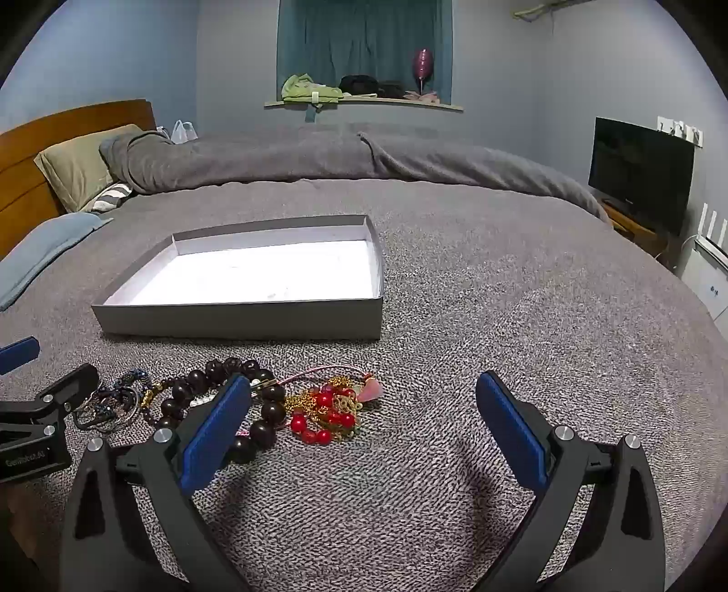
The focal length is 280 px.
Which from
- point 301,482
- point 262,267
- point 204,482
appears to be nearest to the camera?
point 204,482

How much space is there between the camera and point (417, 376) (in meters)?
0.170

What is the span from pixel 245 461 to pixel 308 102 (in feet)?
7.745

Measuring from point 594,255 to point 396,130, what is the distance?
1037mm

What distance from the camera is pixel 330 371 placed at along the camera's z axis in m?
0.181

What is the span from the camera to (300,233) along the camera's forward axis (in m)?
0.350

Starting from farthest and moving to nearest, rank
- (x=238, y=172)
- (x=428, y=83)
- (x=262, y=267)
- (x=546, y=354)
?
(x=428, y=83) > (x=238, y=172) > (x=262, y=267) > (x=546, y=354)

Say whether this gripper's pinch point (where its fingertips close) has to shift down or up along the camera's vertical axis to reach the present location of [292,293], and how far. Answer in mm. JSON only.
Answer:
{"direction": "up", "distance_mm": 41}

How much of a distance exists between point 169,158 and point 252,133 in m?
0.448

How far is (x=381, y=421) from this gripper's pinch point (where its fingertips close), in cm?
3.6

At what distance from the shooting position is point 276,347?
198 millimetres

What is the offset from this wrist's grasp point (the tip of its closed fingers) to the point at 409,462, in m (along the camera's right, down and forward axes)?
(0.023, 0.043, -0.012)

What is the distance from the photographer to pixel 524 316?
217 mm

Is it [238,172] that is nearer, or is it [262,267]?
[262,267]

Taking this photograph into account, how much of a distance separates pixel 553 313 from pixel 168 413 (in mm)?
320

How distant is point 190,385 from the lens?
0.158 metres

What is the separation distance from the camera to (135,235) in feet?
1.464

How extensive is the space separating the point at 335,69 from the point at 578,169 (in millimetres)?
2318

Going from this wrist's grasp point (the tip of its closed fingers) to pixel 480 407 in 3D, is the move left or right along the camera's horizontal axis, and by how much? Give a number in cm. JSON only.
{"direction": "right", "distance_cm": 5.0}

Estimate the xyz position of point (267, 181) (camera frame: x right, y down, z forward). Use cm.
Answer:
(-26.3, -33.4, 71.6)

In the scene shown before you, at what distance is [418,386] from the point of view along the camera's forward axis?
0.163m

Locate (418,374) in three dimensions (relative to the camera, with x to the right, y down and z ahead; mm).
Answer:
(37, 48, 172)

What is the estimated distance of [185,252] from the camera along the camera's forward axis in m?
0.352

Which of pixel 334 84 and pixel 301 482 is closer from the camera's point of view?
pixel 301 482

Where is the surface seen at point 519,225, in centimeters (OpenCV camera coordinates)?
(28.6, -13.1, 43.3)

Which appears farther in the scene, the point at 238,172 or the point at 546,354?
the point at 238,172

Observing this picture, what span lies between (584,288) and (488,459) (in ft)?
0.871
